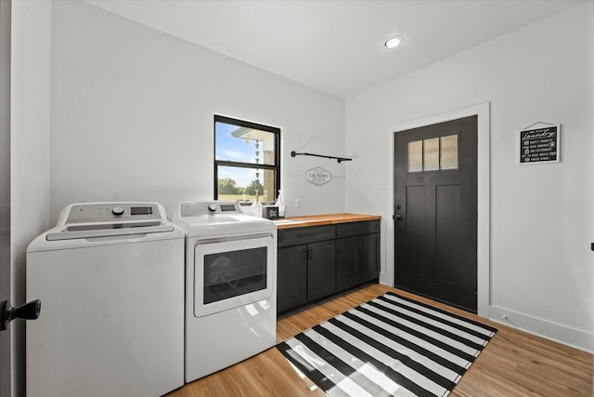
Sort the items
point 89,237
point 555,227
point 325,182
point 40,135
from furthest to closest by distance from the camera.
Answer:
point 325,182 → point 555,227 → point 40,135 → point 89,237

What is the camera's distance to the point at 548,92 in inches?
82.8

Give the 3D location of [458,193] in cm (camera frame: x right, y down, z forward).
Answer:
(168, -5, 265)

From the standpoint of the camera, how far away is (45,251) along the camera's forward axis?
120 cm

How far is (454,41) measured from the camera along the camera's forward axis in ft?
7.99

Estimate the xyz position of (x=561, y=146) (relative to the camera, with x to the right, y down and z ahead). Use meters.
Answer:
(2.11, -0.41, 2.04)

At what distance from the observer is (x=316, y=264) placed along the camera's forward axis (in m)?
2.67

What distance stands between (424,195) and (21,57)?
10.9ft

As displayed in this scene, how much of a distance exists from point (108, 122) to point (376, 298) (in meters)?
3.06

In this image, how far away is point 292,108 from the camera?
128 inches

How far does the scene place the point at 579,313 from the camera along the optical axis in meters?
1.96

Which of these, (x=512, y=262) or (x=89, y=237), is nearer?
(x=89, y=237)

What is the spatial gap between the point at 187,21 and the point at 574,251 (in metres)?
3.64

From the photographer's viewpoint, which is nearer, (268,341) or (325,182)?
(268,341)

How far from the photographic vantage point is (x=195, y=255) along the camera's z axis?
1635 millimetres

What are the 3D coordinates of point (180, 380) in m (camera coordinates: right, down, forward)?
(-0.72, 1.12, 1.58)

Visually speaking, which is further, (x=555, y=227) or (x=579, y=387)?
(x=555, y=227)

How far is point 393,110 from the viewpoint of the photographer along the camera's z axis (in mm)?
3211

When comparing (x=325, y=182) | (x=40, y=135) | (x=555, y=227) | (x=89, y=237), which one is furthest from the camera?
(x=325, y=182)

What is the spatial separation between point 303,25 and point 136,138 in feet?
5.65

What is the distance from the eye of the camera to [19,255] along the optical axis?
1249mm

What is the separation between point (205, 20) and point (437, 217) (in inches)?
116

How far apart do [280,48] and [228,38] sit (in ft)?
1.66
